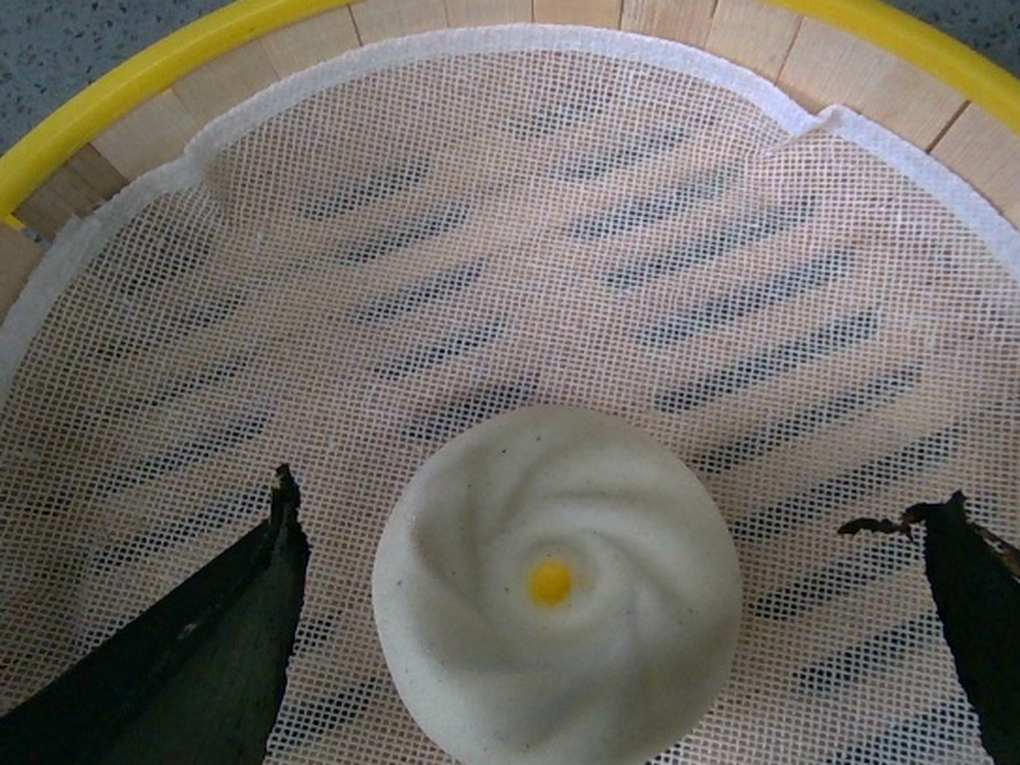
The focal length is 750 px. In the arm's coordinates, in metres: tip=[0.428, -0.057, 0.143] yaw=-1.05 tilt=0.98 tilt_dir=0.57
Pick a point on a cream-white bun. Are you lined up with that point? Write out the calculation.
Cream-white bun: pixel (560, 583)
Where the gripper would land if lowered vertically: (606, 537)
Offset right in the picture: about -0.006 m
Offset up in the picture: about -0.007 m
Picture right, in the arm's axes = (cos(yaw), sin(yaw)) = (cos(-1.05), sin(-1.05)) = (0.498, -0.867)
Picture up, in the arm's axes = (-sin(yaw), cos(yaw)) = (0.867, 0.498)
Move = offset right * picture right + offset up * picture up = -0.006 * (0.498, -0.867) + (-0.007) * (0.867, 0.498) = (-0.009, 0.002) m
Target = tip + move = (0.428, -0.057) + (-0.009, 0.002) = (0.419, -0.055) m
Length of the move = sqrt((-0.009)^2 + 0.002^2) = 0.009 m
Lined up (within 0.02 m)? 0.009 < 0.02, so yes
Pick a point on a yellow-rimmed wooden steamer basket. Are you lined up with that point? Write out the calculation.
Yellow-rimmed wooden steamer basket: pixel (797, 369)
Where the gripper would land if lowered vertically: (606, 537)
Offset right in the picture: about 0.038 m
Offset up in the picture: about 0.040 m
Picture right, in the arm's axes = (cos(yaw), sin(yaw)) = (cos(-1.05), sin(-1.05)) = (0.498, -0.867)
Picture up, in the arm's axes = (-sin(yaw), cos(yaw)) = (0.867, 0.498)
Move = offset right * picture right + offset up * picture up = 0.038 * (0.498, -0.867) + 0.040 * (0.867, 0.498) = (0.054, -0.013) m
Target = tip + move = (0.428, -0.057) + (0.054, -0.013) = (0.482, -0.070) m
Length of the move = sqrt(0.054^2 + (-0.013)^2) = 0.056 m
Lined up (within 0.02 m)? 0.056 >= 0.02, so no
